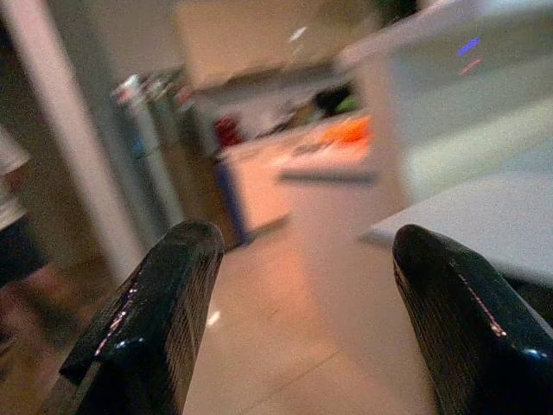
Input: Does this frame include the counter? Reply YES or NO.
Output: YES
Input: How much distance lies between point column 447, row 240 and point column 409, row 250, point to point, in m? Round it.
Output: 0.01
